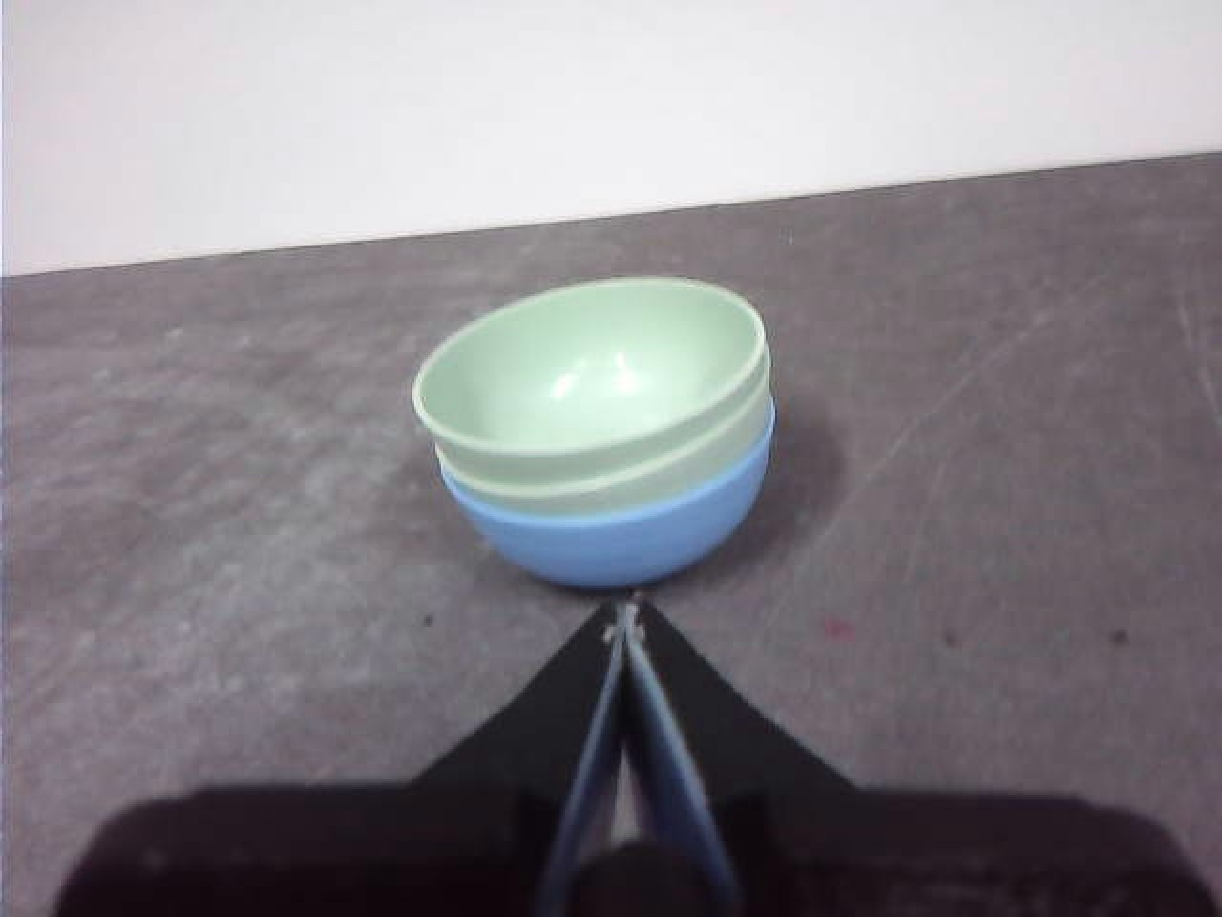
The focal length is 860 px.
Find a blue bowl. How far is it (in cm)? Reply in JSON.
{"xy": [623, 524], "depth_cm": 29.3}
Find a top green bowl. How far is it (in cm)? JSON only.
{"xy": [590, 373], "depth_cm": 39.1}
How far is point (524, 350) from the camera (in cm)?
38.2
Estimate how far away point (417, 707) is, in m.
0.30
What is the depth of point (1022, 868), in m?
0.05
